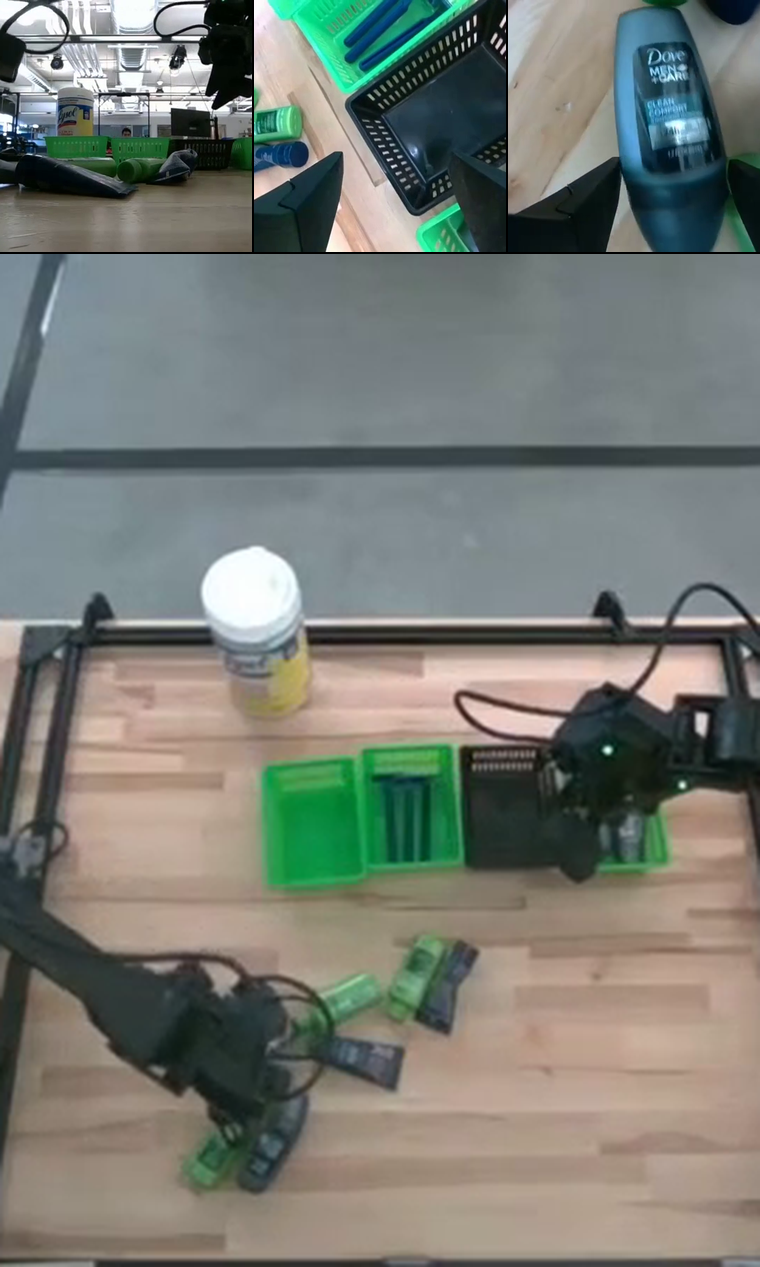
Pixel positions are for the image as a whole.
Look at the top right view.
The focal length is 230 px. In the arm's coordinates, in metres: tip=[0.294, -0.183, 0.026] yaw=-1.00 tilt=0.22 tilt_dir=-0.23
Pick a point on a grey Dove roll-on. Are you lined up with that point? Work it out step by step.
Grey Dove roll-on: pixel (670, 120)
Spot straight below the gripper: (675, 167)
Error right in the image ≈ -0.007 m
Error up in the image ≈ 0.026 m
Image right, in the arm's axes = (cos(yaw), sin(yaw)) = (cos(-1.00), sin(-1.00)) = (0.540, -0.841)
Image up, in the arm's axes = (-sin(yaw), cos(yaw)) = (0.841, 0.540)
Move = error right · image right + error up · image up = -0.007 · (0.540, -0.841) + 0.026 · (0.841, 0.540) = (0.018, 0.020) m
Goal = tip + move = (0.294, -0.183) + (0.018, 0.020) = (0.312, -0.163) m
Length of the move = √(0.018² + 0.020²) = 0.027 m
Lined up (within 0.02 m)? 0.027 ≥ 0.02, so no
